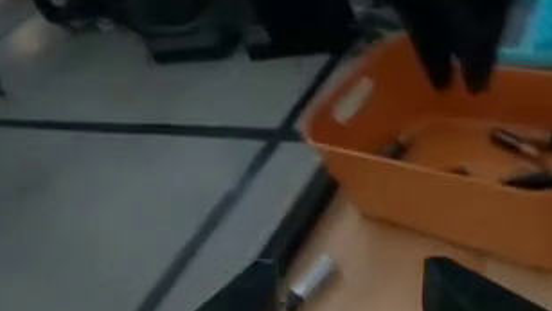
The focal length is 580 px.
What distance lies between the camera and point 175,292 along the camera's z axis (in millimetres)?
1665

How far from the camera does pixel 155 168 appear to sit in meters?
2.265

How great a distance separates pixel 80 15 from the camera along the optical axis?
12.291 ft

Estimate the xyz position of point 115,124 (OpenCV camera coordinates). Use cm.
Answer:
(-72.8, -13.7, 268.4)

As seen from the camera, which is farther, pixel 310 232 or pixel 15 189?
pixel 15 189

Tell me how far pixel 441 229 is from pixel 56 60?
3.728 meters

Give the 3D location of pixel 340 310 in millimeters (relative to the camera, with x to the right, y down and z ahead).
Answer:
(42, 99, 368)

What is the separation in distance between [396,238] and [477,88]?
126 millimetres

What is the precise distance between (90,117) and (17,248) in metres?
0.865

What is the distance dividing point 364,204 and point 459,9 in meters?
0.160

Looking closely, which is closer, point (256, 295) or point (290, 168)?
point (256, 295)

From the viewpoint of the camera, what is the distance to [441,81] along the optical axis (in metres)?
0.346

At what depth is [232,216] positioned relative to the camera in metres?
1.840

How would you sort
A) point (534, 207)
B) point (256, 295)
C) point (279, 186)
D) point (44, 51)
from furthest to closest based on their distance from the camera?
point (44, 51) → point (279, 186) → point (534, 207) → point (256, 295)

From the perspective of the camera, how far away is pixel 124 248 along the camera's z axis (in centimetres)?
192.2

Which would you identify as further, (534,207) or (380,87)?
(380,87)

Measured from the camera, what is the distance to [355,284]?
0.379m

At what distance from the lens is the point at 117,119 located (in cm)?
272.8

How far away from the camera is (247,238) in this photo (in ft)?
5.691

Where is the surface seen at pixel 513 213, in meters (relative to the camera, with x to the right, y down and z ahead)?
(0.127, 0.031, 0.305)

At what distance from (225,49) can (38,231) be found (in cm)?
120.4

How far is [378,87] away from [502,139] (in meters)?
0.099

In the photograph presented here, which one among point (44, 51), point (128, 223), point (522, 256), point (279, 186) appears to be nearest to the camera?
point (522, 256)
